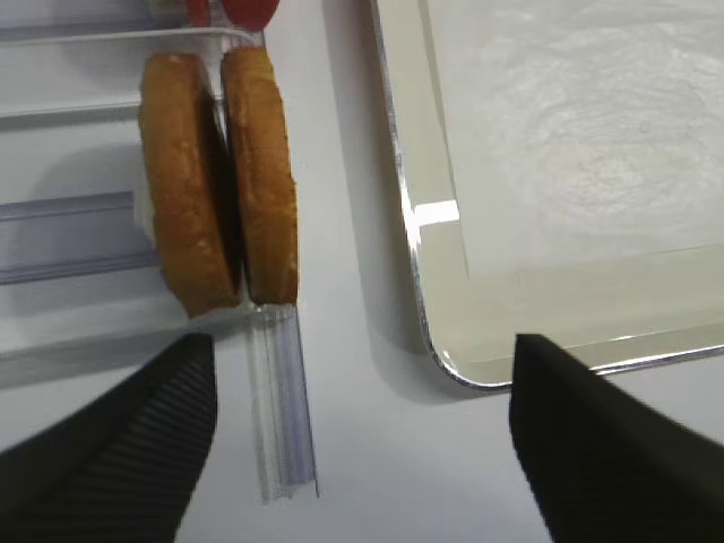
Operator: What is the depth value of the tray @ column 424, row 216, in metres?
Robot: 0.276
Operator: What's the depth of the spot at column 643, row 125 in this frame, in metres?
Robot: 0.301
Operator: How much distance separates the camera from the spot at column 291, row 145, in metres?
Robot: 0.275
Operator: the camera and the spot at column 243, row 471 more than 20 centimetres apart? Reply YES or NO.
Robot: YES.
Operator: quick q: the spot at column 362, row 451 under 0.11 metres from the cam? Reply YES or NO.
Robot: NO.
